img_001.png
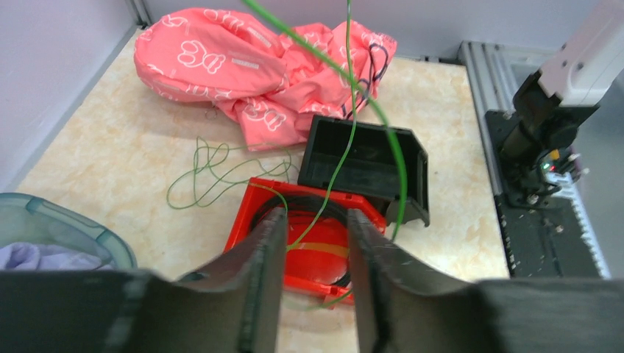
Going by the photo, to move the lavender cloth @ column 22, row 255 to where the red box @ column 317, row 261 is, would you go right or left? Right.
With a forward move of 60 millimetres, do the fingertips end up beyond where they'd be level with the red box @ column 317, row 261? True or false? False.
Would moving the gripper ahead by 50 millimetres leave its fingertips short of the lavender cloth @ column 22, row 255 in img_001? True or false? True.
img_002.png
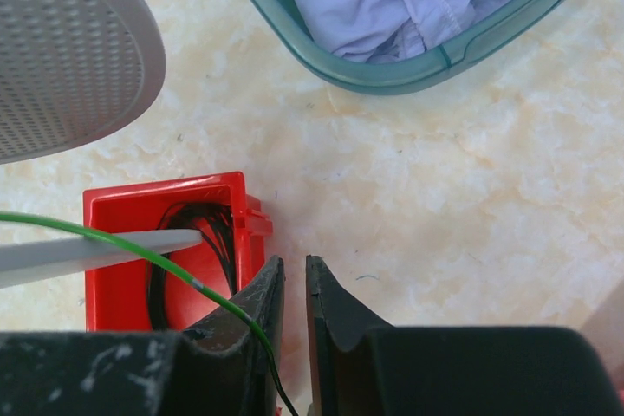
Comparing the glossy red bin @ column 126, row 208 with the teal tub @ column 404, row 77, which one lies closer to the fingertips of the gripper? The teal tub.
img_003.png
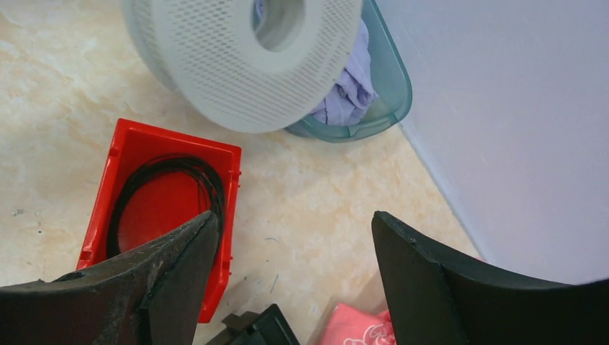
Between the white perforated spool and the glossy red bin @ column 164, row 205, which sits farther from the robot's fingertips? The glossy red bin.
